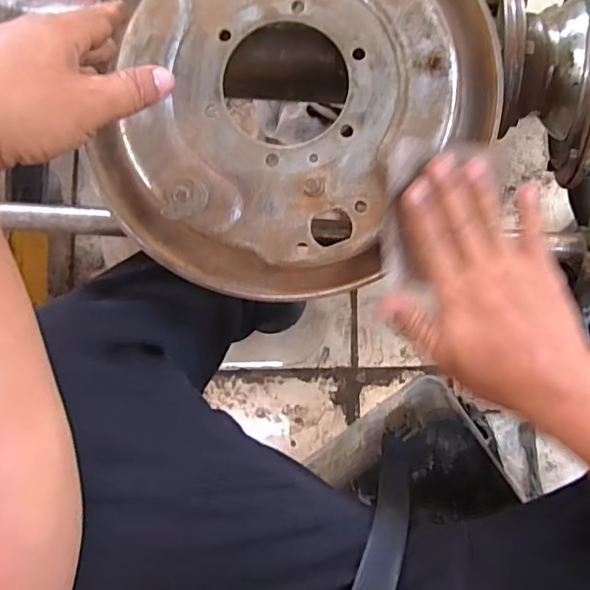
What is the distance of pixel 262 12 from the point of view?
0.349 meters

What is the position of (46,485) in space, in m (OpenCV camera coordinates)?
(-0.100, 0.076, 0.246)

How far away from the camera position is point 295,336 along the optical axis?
73.6cm

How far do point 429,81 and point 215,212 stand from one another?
0.178 m

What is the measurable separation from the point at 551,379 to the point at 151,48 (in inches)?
13.65

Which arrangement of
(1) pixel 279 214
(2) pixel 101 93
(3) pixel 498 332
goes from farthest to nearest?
(1) pixel 279 214, (3) pixel 498 332, (2) pixel 101 93

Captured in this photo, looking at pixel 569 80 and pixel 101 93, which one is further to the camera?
pixel 569 80

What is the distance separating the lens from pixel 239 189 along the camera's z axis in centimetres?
36.5

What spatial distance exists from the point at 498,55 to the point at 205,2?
0.217 meters

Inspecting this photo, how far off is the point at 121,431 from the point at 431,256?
20.7 centimetres

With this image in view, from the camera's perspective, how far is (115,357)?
34.5 cm

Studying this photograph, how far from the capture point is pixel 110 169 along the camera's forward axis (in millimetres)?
388

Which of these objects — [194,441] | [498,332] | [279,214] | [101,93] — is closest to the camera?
[101,93]

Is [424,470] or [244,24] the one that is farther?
[424,470]

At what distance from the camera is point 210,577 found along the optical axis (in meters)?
0.318

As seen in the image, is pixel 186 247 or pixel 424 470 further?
pixel 424 470

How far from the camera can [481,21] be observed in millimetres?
326

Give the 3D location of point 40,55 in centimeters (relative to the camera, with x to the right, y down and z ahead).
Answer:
(-11.6, -11.2, 24.0)

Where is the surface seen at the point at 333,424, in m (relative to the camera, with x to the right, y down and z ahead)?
(0.058, 0.172, 0.733)

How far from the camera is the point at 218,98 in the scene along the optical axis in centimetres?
36.0

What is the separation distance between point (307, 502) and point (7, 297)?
20.7cm

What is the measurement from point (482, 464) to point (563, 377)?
0.246m

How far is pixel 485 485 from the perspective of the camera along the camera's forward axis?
19.31 inches
